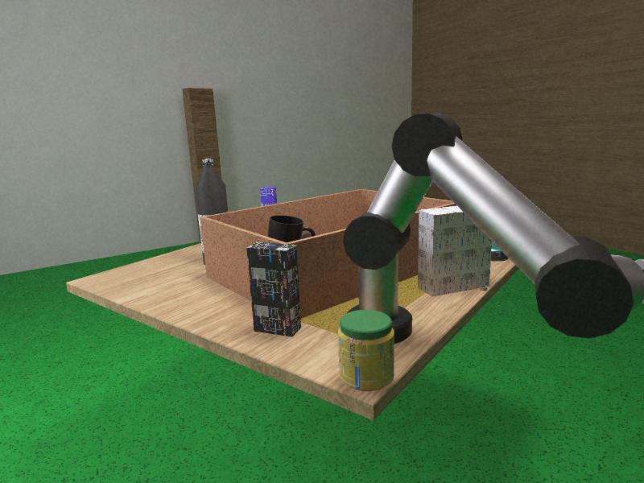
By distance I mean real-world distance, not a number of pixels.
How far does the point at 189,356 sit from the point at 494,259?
146.8 centimetres

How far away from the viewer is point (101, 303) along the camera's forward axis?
3.747 ft

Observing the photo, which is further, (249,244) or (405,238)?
(249,244)

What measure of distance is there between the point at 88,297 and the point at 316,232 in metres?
0.681

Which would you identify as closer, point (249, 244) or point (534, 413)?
point (249, 244)

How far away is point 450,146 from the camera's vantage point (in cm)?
69.3

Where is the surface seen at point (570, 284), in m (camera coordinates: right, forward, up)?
(0.291, 0.523, -0.050)

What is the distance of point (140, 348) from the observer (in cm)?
219.3

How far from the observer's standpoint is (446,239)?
1017 millimetres

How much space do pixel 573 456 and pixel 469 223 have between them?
0.917 meters

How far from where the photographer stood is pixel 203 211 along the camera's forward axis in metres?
1.292

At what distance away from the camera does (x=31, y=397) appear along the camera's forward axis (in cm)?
182.5

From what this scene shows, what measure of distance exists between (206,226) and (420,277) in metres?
0.564

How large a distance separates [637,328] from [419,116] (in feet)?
6.993

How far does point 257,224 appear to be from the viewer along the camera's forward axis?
4.270ft

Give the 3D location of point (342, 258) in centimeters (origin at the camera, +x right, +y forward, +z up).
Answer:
(4.6, 100.2, -3.9)

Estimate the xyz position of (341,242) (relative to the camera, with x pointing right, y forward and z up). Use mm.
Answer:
(44, 991, -3)

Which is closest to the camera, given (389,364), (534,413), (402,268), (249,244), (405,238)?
(389,364)

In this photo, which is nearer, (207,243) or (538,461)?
(207,243)

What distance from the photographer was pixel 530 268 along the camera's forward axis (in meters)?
0.584

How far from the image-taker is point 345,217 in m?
1.519

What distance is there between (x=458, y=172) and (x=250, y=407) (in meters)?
1.352

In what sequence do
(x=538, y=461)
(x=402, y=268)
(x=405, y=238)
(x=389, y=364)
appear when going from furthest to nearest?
1. (x=538, y=461)
2. (x=402, y=268)
3. (x=405, y=238)
4. (x=389, y=364)
